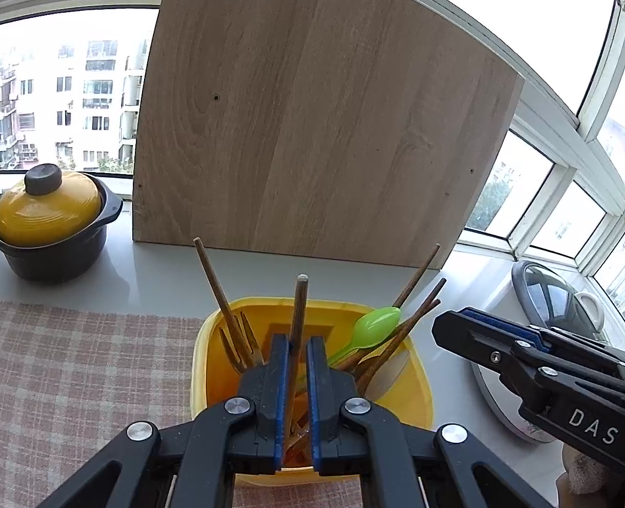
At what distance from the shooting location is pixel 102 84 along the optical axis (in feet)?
1.154

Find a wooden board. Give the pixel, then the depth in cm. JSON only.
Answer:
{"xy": [320, 111], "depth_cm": 36.4}

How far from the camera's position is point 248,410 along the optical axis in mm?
74

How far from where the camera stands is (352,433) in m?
0.071

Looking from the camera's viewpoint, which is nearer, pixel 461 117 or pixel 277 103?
pixel 277 103

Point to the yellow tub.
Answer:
(212,344)

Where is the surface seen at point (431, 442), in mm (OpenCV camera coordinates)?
(32, 49, 67)

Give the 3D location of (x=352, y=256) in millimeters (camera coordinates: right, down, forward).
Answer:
(67, 4, 517)

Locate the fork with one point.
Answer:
[253, 358]

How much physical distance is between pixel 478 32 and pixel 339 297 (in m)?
0.531

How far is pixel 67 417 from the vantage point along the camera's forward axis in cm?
19.0

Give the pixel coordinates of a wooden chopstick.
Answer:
[300,309]

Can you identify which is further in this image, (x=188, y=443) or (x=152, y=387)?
(x=152, y=387)

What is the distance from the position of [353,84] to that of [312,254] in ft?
0.854

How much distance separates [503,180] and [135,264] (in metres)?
0.824

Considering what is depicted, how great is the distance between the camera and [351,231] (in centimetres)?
48.6

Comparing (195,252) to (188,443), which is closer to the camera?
(188,443)

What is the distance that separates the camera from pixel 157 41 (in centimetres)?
25.9

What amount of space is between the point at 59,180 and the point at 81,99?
199mm

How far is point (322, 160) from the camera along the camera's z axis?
1.328ft

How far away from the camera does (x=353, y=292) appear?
0.464 metres
